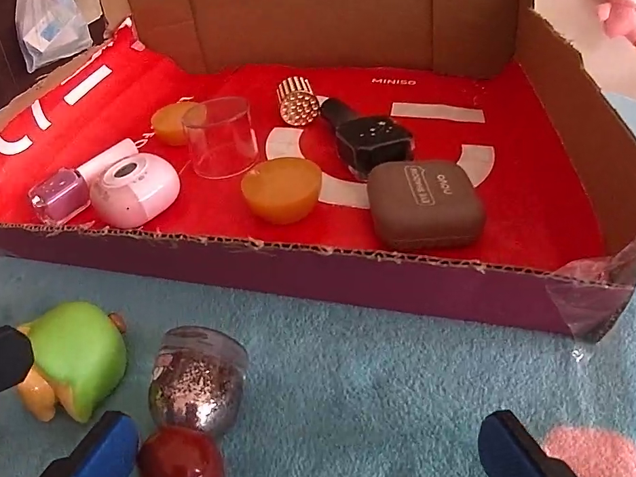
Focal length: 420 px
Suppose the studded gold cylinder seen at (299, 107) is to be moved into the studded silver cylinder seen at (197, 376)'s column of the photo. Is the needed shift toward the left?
Yes.
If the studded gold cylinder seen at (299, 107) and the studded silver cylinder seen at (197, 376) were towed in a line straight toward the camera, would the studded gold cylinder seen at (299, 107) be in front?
No.
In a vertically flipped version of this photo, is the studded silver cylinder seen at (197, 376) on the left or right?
Left.
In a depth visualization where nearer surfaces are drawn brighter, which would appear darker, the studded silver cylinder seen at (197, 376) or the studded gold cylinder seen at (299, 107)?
The studded gold cylinder.
